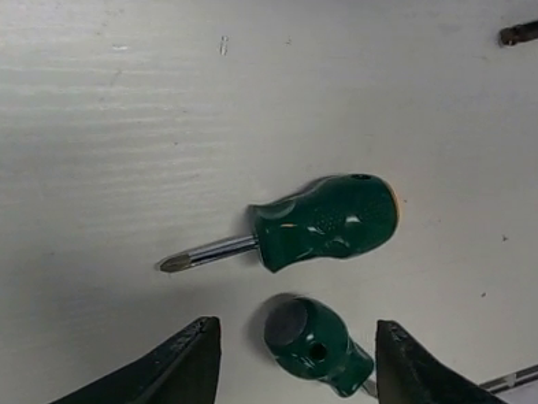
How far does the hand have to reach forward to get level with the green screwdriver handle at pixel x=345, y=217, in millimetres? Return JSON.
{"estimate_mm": 70}

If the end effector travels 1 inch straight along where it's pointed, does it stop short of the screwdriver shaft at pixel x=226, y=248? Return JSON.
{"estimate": true}

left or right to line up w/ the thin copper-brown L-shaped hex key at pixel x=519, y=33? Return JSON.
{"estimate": "right"}

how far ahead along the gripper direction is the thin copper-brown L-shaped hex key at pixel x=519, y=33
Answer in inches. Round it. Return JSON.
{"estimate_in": 6}

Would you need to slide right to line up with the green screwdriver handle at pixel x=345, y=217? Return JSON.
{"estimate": true}

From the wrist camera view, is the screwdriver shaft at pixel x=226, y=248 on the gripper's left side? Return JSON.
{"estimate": true}

